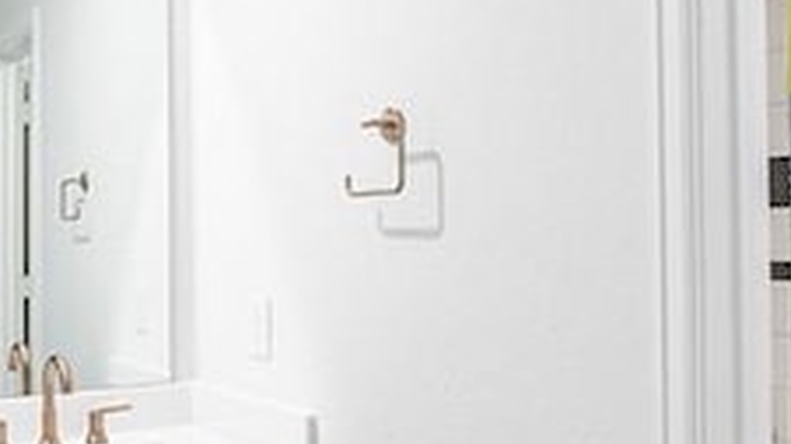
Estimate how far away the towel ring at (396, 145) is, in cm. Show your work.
Edge pixels: (387, 106), (386, 199)
Real span ≈ 15.4 cm
Span in the image = sqrt((387 - 386)^2 + (199 - 106)^2) = 93 px
Focal length ≈ 980 px
Depth = focal length * real span / span in the image = 980 * 15.4 / 93 = 162.3 cm
